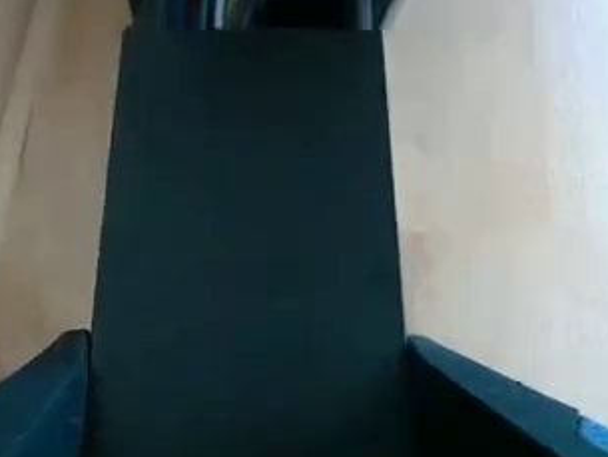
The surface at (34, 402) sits 73 mm from the camera.
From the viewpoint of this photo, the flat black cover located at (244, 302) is 94 mm away.
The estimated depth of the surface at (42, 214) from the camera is 146 mm.
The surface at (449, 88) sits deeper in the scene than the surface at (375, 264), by 77 mm.
